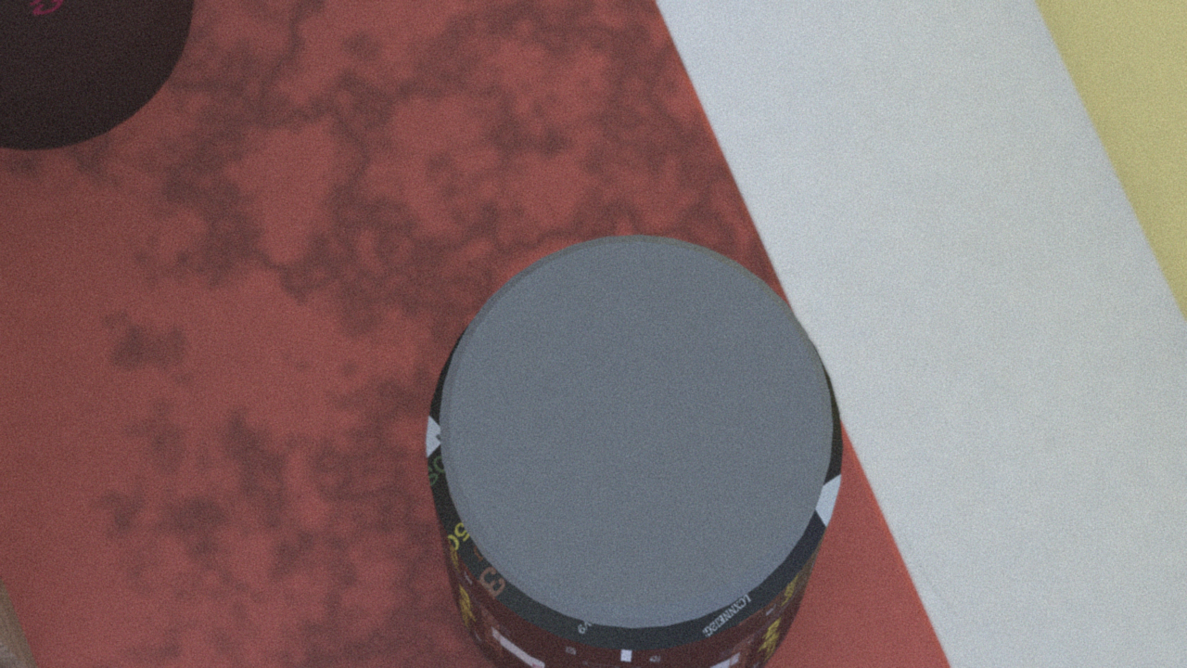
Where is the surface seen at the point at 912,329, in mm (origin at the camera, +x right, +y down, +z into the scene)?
(156, -2, 1725)

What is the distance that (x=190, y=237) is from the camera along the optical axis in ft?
2.743

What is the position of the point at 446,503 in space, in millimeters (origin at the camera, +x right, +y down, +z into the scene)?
(-29, 34, 703)

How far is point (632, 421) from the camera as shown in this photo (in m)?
0.689

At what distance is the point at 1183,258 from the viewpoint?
168.6cm

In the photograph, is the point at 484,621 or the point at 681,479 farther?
the point at 484,621

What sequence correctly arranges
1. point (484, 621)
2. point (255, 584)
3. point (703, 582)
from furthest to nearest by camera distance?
point (255, 584) → point (484, 621) → point (703, 582)

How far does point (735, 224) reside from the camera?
837 mm

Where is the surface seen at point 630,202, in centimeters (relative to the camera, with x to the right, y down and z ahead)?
(0.9, -3.1, 83.9)

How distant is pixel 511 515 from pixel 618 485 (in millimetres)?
21

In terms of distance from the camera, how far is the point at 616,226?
2.746 ft

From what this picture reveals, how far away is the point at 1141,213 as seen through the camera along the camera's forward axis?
172.9 centimetres

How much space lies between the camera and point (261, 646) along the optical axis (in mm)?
812

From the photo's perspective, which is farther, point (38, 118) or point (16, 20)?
point (38, 118)

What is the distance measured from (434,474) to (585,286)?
0.161 ft

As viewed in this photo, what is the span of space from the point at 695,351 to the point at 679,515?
3.3cm

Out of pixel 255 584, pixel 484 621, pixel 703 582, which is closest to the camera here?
pixel 703 582

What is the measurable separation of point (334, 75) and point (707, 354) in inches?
7.39

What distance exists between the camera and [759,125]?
1751mm

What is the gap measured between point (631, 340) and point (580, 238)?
0.146 meters

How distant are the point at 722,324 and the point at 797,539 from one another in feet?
0.147

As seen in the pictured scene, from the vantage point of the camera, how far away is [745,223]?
0.837 meters
